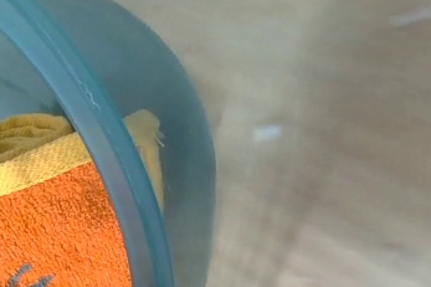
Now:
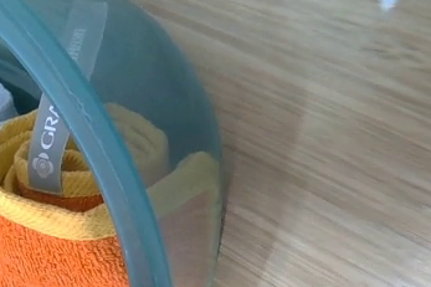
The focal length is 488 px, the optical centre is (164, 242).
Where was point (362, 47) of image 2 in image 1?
[250, 164]
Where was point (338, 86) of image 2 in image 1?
[236, 188]
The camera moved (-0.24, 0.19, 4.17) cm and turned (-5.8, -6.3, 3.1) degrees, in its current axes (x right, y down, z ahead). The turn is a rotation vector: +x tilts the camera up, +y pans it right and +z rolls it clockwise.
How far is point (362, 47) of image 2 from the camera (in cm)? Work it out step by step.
Same point in image 1: (250, 164)
Lens distortion: small
Corrected for the turn = (250, 164) rotated by (5.8, 6.3, -3.1) degrees = (303, 103)
Disparity in x = 303 - 362 = -59 px
Pixels from centre = 303 - 164 = 139 px
Depth = (focal length × move right - pixels from centre × move ahead) / disparity = (488 × (-0.24) - 139 × 4.17) / (-59) = (-117.12 - 579.63) / (-59) = -696.75 / (-59) = 11.8 cm
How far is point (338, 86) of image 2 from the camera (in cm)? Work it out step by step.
Same point in image 1: (236, 188)
Lens distortion: small
Corrected for the turn = (236, 188) rotated by (5.8, 6.3, -3.1) degrees = (289, 130)
Disparity in x = 289 - 338 = -49 px
Pixels from centre = 289 - 164 = 125 px
Depth = (focal length × move right - pixels from centre × move ahead) / disparity = (488 × (-0.24) - 125 × 4.17) / (-49) = (-117.12 - 521.25) / (-49) = -638.37 / (-49) = 13.0 cm
